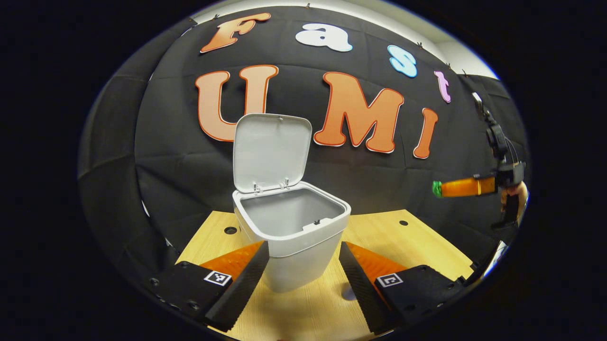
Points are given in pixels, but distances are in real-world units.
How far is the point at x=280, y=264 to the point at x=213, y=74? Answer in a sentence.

The estimated distance from the point at x=213, y=74 to the point at x=280, y=264 is 25.8 inches.

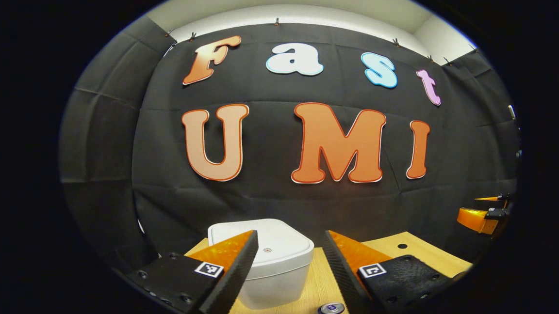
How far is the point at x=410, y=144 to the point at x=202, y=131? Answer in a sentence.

The estimated distance from the point at x=202, y=131 to the point at x=410, y=144 is 34.5 inches.

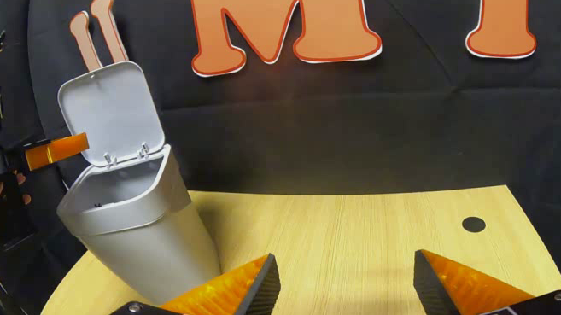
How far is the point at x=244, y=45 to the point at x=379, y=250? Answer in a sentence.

The estimated distance from the point at x=379, y=250 to the point at x=244, y=45 is 19.8 inches.

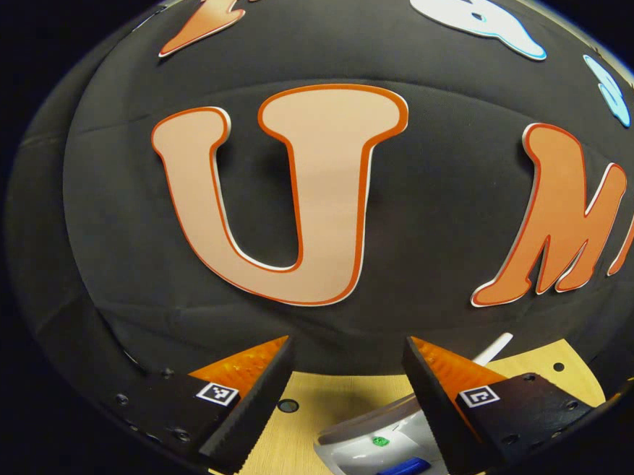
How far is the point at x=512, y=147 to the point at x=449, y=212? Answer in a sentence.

The estimated distance from the point at x=449, y=212 to the point at x=512, y=147 is 4.9 inches.

